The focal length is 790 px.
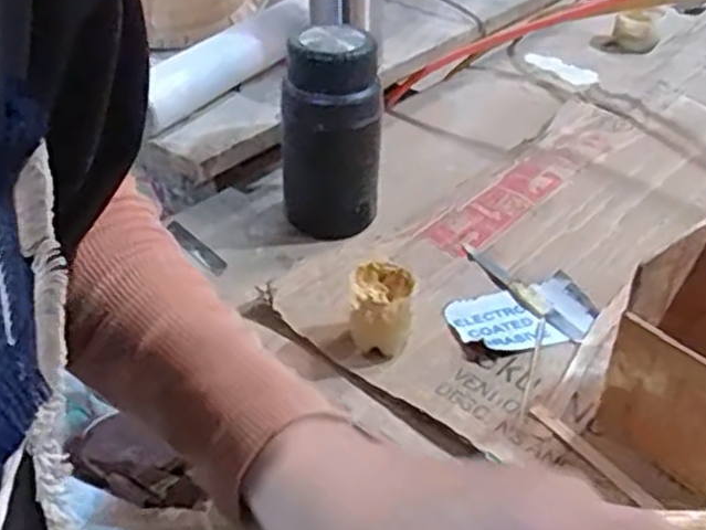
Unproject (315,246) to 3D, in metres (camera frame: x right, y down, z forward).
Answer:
(-0.037, -0.019, 0.790)

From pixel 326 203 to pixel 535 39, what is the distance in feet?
2.069

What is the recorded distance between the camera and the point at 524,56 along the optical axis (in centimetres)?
119.8

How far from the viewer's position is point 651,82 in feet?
3.522

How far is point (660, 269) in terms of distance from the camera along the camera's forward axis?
552mm

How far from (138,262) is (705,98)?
98.4cm

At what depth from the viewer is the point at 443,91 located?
3.711 ft

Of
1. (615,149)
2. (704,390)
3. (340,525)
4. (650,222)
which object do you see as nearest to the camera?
(340,525)

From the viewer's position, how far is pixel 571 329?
2.284ft

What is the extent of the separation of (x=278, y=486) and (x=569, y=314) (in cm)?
51.1

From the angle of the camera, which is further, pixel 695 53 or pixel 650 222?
pixel 695 53

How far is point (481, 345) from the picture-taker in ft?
2.204

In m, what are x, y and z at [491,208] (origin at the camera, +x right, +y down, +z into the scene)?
(0.148, -0.062, 0.842)

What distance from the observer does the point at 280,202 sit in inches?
33.68

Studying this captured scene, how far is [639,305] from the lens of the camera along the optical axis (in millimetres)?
558

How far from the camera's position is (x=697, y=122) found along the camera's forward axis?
1.020 meters

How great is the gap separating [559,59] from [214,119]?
0.601 meters

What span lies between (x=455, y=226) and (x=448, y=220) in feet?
0.047

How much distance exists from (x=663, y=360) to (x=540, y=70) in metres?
0.729

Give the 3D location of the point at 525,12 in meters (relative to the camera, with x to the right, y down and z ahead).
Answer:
(0.257, -0.377, 1.159)

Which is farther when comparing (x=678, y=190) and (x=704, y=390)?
(x=678, y=190)

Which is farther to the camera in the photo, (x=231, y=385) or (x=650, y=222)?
(x=650, y=222)

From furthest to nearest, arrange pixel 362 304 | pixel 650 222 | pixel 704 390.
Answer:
pixel 650 222 → pixel 362 304 → pixel 704 390
